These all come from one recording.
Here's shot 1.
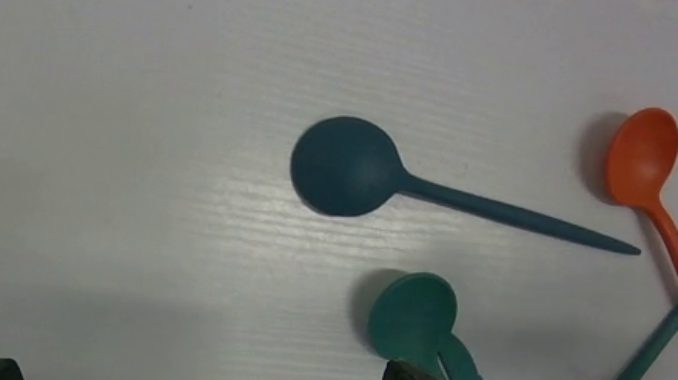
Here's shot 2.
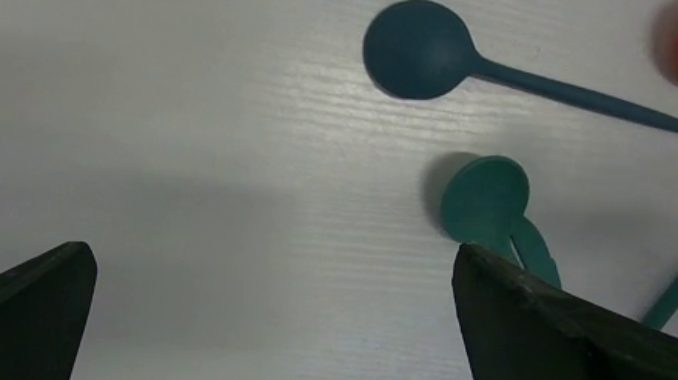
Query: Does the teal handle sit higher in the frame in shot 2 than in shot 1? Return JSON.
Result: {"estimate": "yes"}
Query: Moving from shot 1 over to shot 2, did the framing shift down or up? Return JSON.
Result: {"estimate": "down"}
